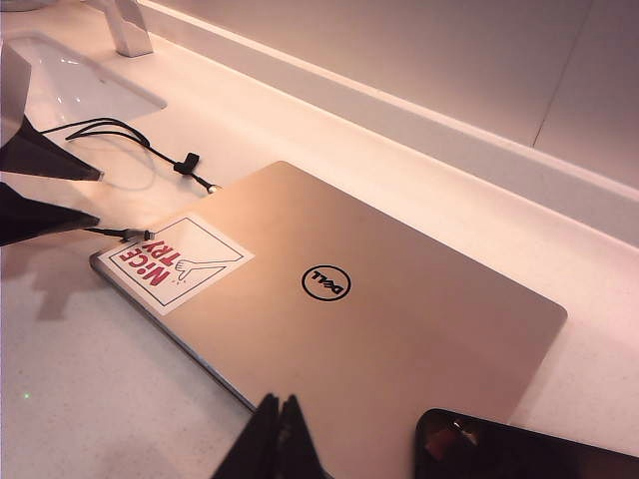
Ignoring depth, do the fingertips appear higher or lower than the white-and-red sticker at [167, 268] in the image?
Lower
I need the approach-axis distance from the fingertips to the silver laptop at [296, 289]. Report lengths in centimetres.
22.5 centimetres
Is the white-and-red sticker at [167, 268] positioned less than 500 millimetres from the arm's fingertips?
Yes
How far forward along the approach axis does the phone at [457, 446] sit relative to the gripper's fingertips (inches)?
4.1 inches
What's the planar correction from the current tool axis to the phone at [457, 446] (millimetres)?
Right 85 millimetres, down 164 millimetres
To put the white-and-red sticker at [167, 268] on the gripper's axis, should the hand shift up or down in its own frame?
Down
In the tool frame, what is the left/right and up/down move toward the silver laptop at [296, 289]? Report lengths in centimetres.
Left 1.9 centimetres, down 14.3 centimetres
